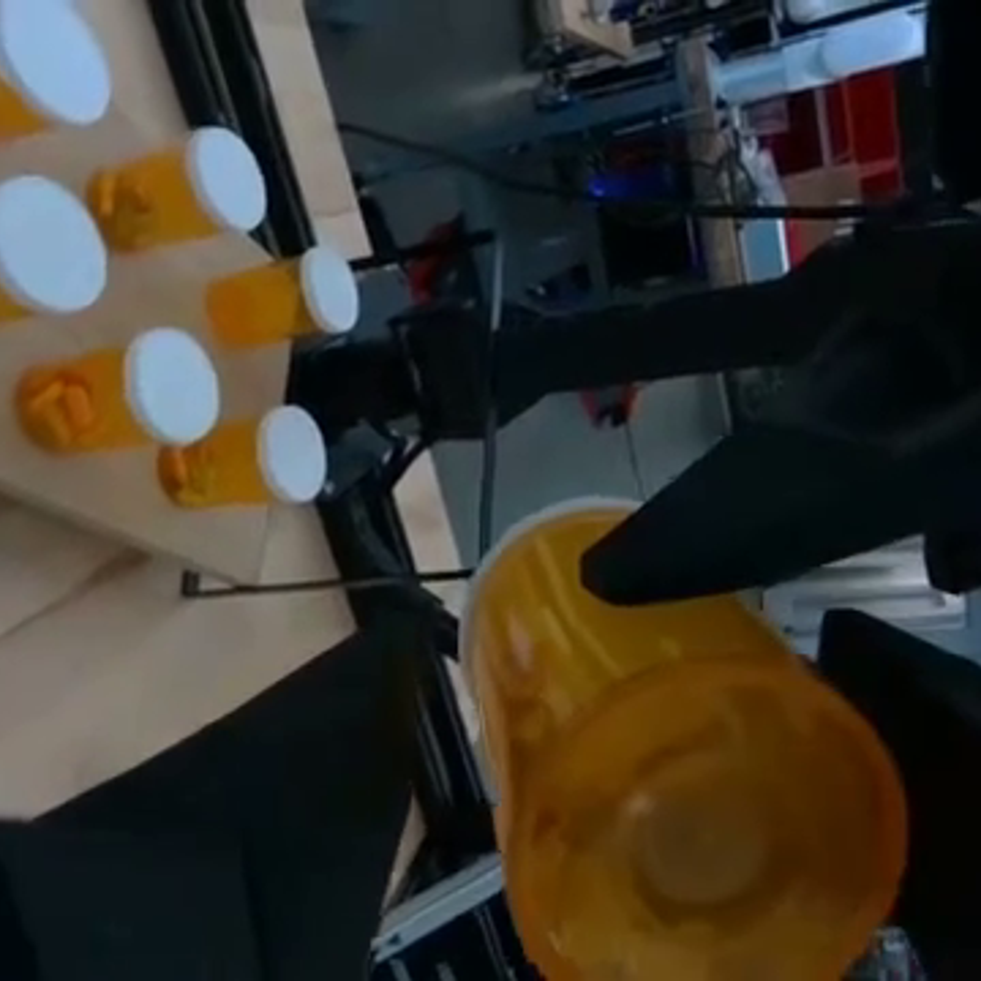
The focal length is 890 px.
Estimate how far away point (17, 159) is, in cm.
36.3
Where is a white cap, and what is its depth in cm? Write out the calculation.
Pixel: (44, 254)
Edges: (42, 178), (42, 312)
Apparent size = 312 − 178 = 134 px
Physical size ≈ 4.5 cm
Depth = focal length × physical size ÷ apparent size = 890 × 4.5 ÷ 134 = 29.9 cm
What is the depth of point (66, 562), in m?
0.42
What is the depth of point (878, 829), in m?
0.09
